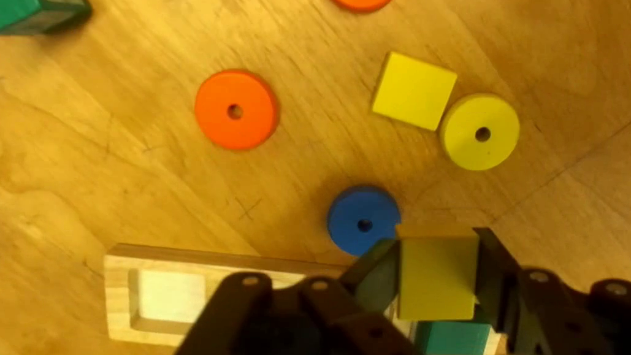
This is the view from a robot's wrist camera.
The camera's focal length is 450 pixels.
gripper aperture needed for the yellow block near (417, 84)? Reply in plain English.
Best guess: 0.033 meters.
